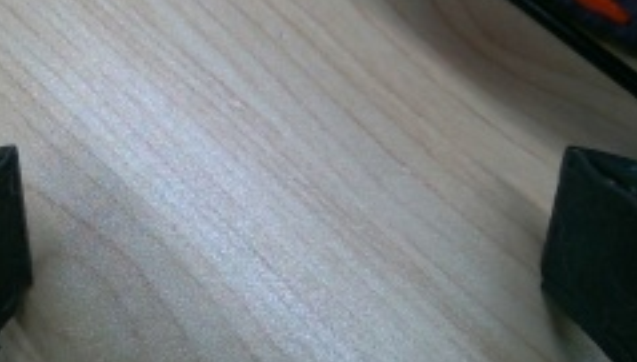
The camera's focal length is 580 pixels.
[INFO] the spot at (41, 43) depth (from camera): 0.110 metres
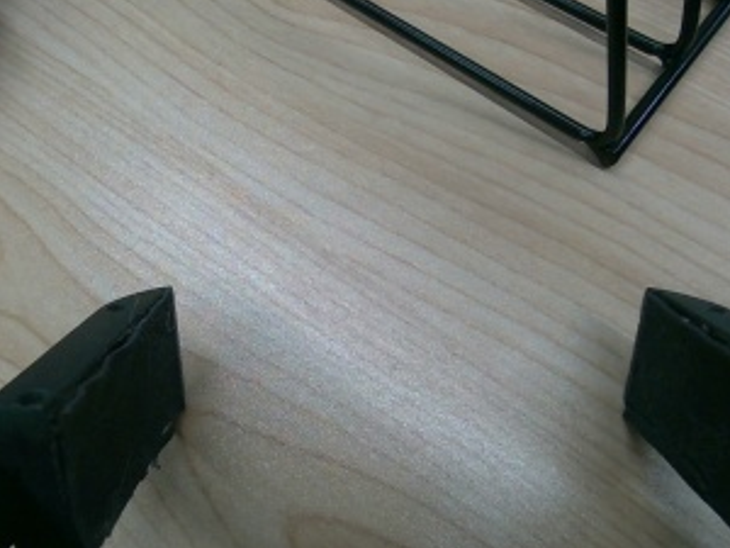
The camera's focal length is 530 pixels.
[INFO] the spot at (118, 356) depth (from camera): 0.066 metres
